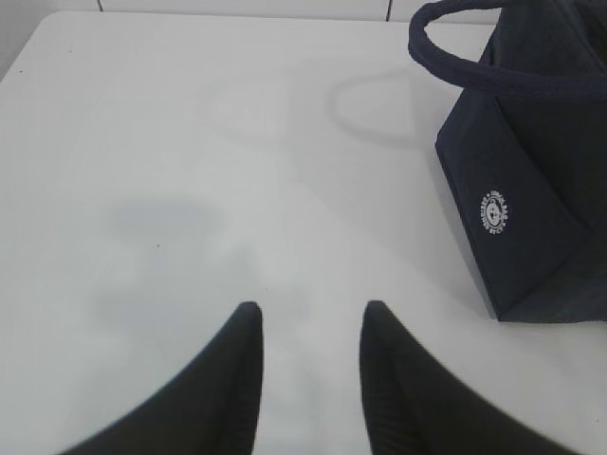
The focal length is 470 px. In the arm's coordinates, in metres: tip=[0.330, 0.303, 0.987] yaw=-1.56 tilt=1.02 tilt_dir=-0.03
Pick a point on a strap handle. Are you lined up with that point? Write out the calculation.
Strap handle: pixel (458, 71)
Spot straight below the gripper: (287, 453)
Offset right in the picture ≈ 0.073 m
Offset up in the picture ≈ 0.146 m
Picture right, in the arm's axes = (cos(yaw), sin(yaw)) = (cos(-1.56), sin(-1.56)) = (0.011, -1.000)
Picture up, in the arm's axes = (-sin(yaw), cos(yaw)) = (1.000, 0.011)
Move = offset right × picture right + offset up × picture up = 0.073 × (0.011, -1.000) + 0.146 × (1.000, 0.011) = (0.147, -0.071) m
New position = tip + move = (0.330, 0.303) + (0.147, -0.071) = (0.477, 0.232) m
Length of the move = √(0.147² + (-0.071)²) = 0.163 m
Lined up (within 0.02 m)? 0.163 ≥ 0.02, so no
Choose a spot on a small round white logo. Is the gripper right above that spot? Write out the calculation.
Small round white logo: pixel (494, 209)
Spot straight below the gripper: (287, 453)
Offset right in the picture ≈ 0.116 m
Offset up in the picture ≈ 0.123 m
Picture right, in the arm's axes = (cos(yaw), sin(yaw)) = (cos(-1.56), sin(-1.56)) = (0.011, -1.000)
Picture up, in the arm's axes = (-sin(yaw), cos(yaw)) = (1.000, 0.011)
Move = offset right × picture right + offset up × picture up = 0.116 × (0.011, -1.000) + 0.123 × (1.000, 0.011) = (0.124, -0.115) m
New position = tip + move = (0.330, 0.303) + (0.124, -0.115) = (0.454, 0.188) m
Length of the move = √(0.124² + (-0.115)²) = 0.169 m
Lined up (within 0.02 m)? 0.169 ≥ 0.02, so no
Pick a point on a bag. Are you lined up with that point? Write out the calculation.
Bag: pixel (522, 142)
Spot straight below the gripper: (287, 453)
Offset right in the picture ≈ 0.115 m
Offset up in the picture ≈ 0.134 m
Picture right, in the arm's axes = (cos(yaw), sin(yaw)) = (cos(-1.56), sin(-1.56)) = (0.011, -1.000)
Picture up, in the arm's axes = (-sin(yaw), cos(yaw)) = (1.000, 0.011)
Move = offset right × picture right + offset up × picture up = 0.115 × (0.011, -1.000) + 0.134 × (1.000, 0.011) = (0.135, -0.114) m
New position = tip + move = (0.330, 0.303) + (0.135, -0.114) = (0.465, 0.189) m
Length of the move = √(0.135² + (-0.114)²) = 0.177 m
Lined up (within 0.02 m)? 0.177 ≥ 0.02, so no
